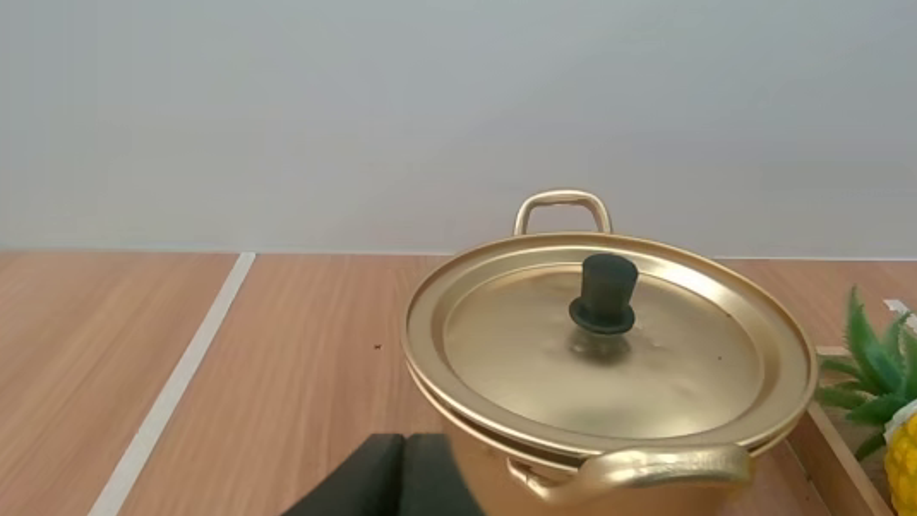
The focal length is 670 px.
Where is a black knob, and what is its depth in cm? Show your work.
Position in the image: (602, 309)
Opposite edges: (599, 333), (608, 253)
Span in the image = sqrt((608 - 599)^2 + (333 - 253)^2) = 81 px
Actual span: about 3.3 cm
Depth = focal length * actual span / span in the image = 670 * 3.3 / 81 = 27.3 cm
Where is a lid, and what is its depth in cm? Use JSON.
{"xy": [580, 343], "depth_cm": 26.7}
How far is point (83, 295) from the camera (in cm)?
43.0
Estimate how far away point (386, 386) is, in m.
0.359
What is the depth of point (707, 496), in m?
0.233
